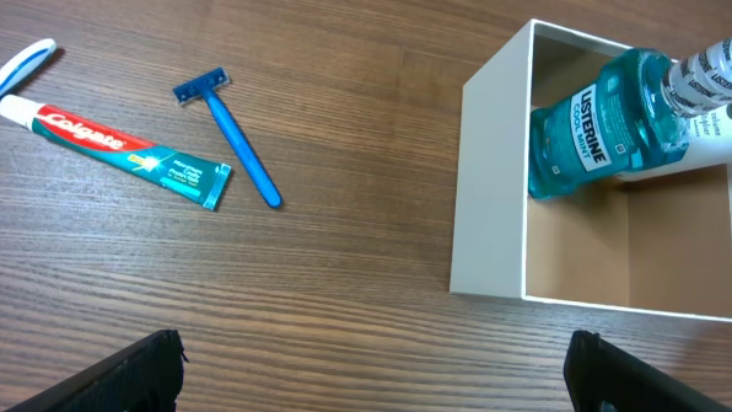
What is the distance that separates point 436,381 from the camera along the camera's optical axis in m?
0.308

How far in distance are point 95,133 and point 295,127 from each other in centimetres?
13.6

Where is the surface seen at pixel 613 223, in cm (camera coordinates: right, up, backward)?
(23.5, -1.6, -37.0)

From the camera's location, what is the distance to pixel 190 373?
273 millimetres

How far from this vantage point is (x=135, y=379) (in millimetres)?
78

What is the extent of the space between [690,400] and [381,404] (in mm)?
267

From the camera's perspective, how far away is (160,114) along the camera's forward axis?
29.9cm

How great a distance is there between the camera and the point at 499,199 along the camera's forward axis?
0.262m

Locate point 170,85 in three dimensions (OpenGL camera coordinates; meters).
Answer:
(-0.148, 0.091, -0.304)

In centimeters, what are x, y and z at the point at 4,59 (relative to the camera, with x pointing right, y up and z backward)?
(-25.2, 10.2, -28.3)

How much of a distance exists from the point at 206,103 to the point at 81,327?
173mm

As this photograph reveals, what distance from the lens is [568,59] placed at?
0.297 meters

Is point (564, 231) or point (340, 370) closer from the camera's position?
point (340, 370)

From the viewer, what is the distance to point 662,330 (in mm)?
361

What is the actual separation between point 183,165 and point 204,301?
0.319ft

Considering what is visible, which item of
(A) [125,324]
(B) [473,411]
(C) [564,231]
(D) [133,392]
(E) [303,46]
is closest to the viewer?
(D) [133,392]

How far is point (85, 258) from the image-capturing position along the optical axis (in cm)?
27.2

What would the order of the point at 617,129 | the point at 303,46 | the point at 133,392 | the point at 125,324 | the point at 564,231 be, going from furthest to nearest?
the point at 564,231, the point at 303,46, the point at 125,324, the point at 617,129, the point at 133,392

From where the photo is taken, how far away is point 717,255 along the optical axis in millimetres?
289

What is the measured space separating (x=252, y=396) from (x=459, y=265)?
179 millimetres

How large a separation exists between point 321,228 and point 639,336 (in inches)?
12.06

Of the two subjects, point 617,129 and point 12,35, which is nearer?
point 617,129

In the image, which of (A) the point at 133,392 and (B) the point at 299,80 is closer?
(A) the point at 133,392
